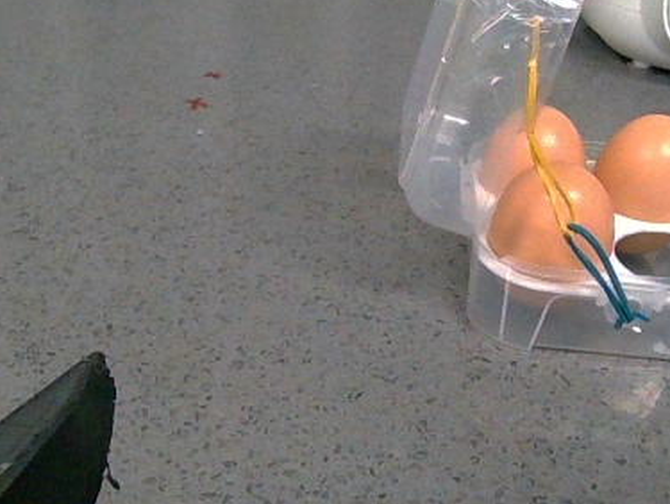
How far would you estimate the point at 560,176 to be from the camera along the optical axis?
237mm

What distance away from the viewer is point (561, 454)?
21.4 cm

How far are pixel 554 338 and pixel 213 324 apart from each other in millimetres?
120

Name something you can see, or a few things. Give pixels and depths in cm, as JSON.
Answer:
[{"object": "box", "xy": [558, 319], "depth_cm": 24.2}]

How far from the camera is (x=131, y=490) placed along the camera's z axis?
19.7cm

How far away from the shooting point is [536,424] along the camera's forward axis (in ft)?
0.73

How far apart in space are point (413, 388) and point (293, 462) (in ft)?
0.16

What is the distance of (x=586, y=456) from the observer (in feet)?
0.70

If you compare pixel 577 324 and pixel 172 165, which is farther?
pixel 172 165

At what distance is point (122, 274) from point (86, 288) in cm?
1.5

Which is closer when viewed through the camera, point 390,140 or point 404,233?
point 404,233

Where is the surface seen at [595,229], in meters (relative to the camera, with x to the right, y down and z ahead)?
(0.085, -0.007, 0.231)

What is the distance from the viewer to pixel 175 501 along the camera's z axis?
0.20m

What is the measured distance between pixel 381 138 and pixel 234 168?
0.09 metres

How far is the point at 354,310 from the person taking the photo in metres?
0.27

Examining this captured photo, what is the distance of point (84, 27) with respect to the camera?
0.53 m

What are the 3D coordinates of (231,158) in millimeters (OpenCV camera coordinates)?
(-52, -48, 361)

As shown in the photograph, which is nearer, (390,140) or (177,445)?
(177,445)
